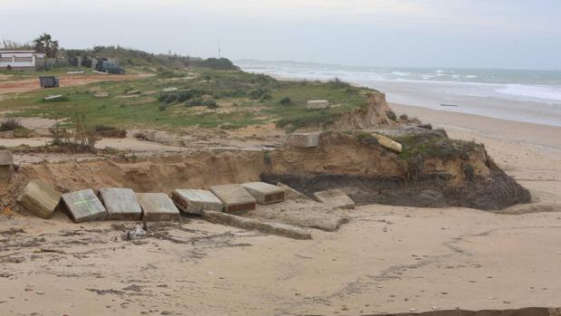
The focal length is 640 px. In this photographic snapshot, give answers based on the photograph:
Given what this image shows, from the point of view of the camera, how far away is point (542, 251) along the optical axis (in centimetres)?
862

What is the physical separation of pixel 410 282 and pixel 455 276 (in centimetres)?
63

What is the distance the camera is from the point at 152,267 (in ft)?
22.2

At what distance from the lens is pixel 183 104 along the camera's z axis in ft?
63.9

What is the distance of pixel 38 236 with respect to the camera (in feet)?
25.0

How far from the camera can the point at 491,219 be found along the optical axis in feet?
36.1

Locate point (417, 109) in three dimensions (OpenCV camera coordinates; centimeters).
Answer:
(745, -266, 3462)

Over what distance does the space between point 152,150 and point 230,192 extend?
2.46 m

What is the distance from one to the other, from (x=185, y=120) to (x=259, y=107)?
245 centimetres

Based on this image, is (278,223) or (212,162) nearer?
(278,223)

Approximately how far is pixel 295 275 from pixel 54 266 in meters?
2.52

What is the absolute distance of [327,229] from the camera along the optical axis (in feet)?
30.7

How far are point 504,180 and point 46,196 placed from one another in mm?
8689

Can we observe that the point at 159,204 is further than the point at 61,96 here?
No

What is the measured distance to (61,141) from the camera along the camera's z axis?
11.5 m

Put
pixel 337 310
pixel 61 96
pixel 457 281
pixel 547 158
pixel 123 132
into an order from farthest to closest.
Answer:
pixel 61 96 > pixel 547 158 > pixel 123 132 > pixel 457 281 > pixel 337 310

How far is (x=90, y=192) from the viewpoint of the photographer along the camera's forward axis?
9.02 m

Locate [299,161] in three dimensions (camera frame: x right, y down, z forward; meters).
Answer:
(0.36, 0.07, 12.46)

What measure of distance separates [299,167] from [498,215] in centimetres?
377

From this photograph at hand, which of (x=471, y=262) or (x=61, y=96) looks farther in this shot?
(x=61, y=96)

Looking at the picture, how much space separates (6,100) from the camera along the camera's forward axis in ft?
85.3

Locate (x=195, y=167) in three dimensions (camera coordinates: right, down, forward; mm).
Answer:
(-1507, 177, 11344)

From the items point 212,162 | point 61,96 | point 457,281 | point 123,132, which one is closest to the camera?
point 457,281
